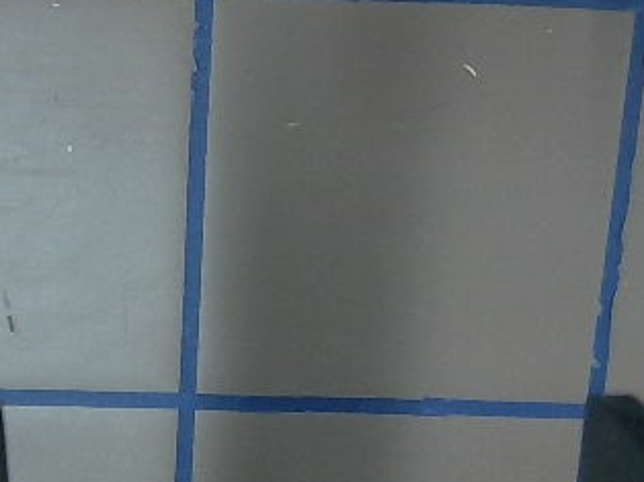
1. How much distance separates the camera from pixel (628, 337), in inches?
Pixel (628, 337) sits about 22.7 inches away.
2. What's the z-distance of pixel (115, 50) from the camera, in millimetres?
Maybe 505 millimetres.
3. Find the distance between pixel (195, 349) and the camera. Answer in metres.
Its depth is about 0.545 metres.
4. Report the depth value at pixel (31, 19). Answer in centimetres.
That's 49.5 centimetres.
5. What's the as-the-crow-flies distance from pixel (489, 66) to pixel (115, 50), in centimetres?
Estimated: 20.6 centimetres.
